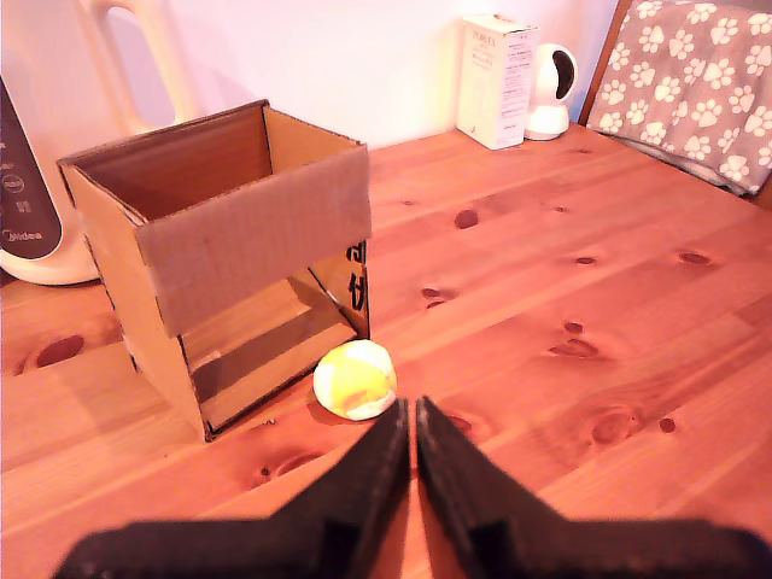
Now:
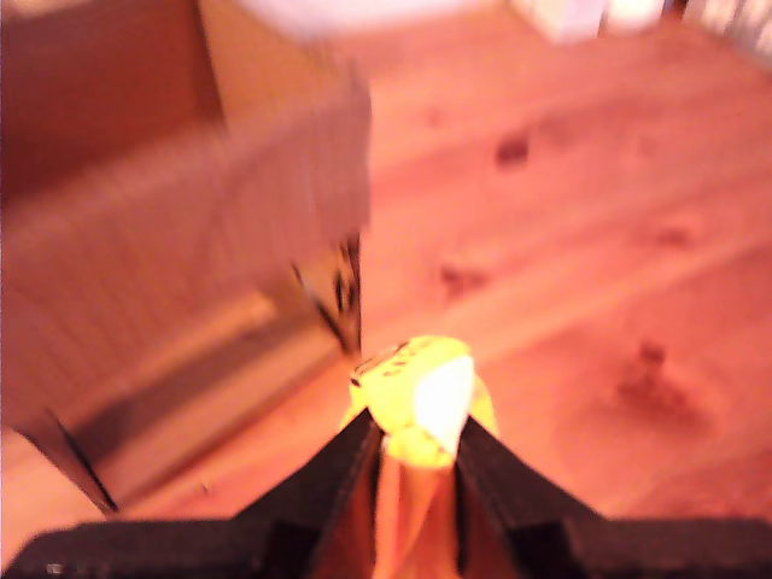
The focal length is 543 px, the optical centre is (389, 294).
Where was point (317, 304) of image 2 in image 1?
[338, 307]
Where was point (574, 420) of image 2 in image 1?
[521, 368]
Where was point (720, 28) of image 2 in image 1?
[614, 130]
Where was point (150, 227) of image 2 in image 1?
[261, 211]
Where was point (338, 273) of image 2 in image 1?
[352, 276]
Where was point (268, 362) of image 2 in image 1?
[308, 343]
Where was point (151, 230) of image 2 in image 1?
[262, 213]
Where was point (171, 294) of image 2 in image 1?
[265, 257]
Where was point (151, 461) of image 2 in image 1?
[235, 403]
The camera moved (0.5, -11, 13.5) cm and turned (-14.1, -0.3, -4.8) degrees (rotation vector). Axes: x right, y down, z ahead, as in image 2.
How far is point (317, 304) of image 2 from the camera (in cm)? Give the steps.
Match in image 1: (338, 307)
Lens distortion: small
Without the rotation = (338, 307) rotated by (14.1, 0.3, 4.8) degrees = (344, 167)
Shift in y = 167 - 304 = -137 px
Pixels from centre = 167 - 294 = -127 px
Depth = (focal length * move down - pixels from centre * move ahead) / shift = (543 * (-11) - (-127) * 13.5) / (-137) = (-5973 - (-1714.5)) / (-137) = -4258.5 / (-137) = 31.1 cm
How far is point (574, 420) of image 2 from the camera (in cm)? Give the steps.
Match in image 1: (521, 368)
Lens distortion: small
Without the rotation = (521, 368) rotated by (14.1, 0.3, 4.8) degrees = (522, 245)
Shift in y = 245 - 420 = -175 px
Pixels from centre = 245 - 294 = -49 px
Depth = (focal length * move down - pixels from centre * move ahead) / shift = (543 * (-11) - (-49) * 13.5) / (-175) = (-5973 - (-661.5)) / (-175) = -5311.5 / (-175) = 30.4 cm
